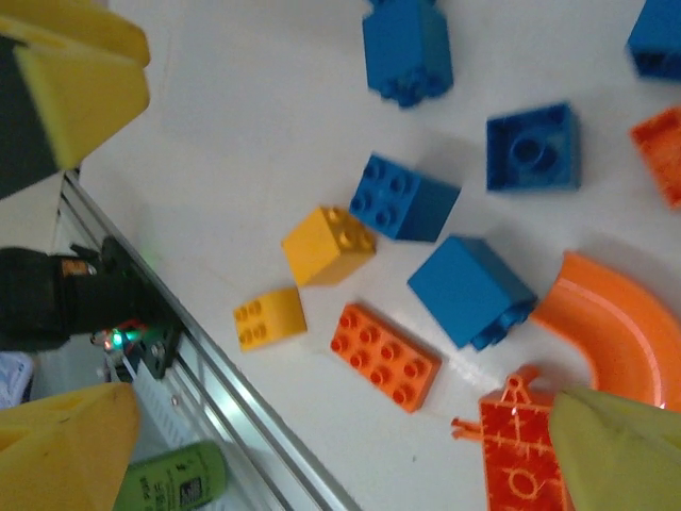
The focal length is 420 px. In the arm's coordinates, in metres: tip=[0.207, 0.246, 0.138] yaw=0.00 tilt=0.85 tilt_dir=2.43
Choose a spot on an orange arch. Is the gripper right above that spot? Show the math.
Orange arch: at (628, 335)
Spot straight below the gripper: (524, 341)
Gap right in the picture ≈ 0.041 m
Gap up in the picture ≈ 0.008 m
Picture right, in the arm's axes = (cos(yaw), sin(yaw)) = (cos(0.00), sin(0.00)) = (1.000, 0.000)
Picture up, in the arm's axes = (-sin(yaw), cos(yaw)) = (0.000, 1.000)
Move = gap right · picture right + gap up · picture up = 0.041 · (1.000, 0.000) + 0.008 · (0.000, 1.000) = (0.041, 0.008) m
Goal = tip + move = (0.207, 0.246) + (0.041, 0.008) = (0.248, 0.254) m
Distance to move = √(0.041² + 0.008²) = 0.042 m
Lined up (within 0.02 m)? 0.042 ≥ 0.02, so no
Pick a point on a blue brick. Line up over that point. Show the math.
Blue brick: at (474, 295)
Spot straight below the gripper: (524, 341)
Gap right in the picture ≈ -0.010 m
Gap up in the picture ≈ 0.021 m
Picture right, in the arm's axes = (cos(yaw), sin(yaw)) = (cos(0.00), sin(0.00)) = (1.000, 0.000)
Picture up, in the arm's axes = (-sin(yaw), cos(yaw)) = (0.000, 1.000)
Move = gap right · picture right + gap up · picture up = -0.010 · (1.000, 0.000) + 0.021 · (0.000, 1.000) = (-0.010, 0.021) m
Goal = tip + move = (0.207, 0.246) + (-0.010, 0.021) = (0.197, 0.267) m
Distance to move = √((-0.010)² + 0.021²) = 0.023 m
Lined up to begin with (within 0.02 m)? 0.023 ≥ 0.02, so no
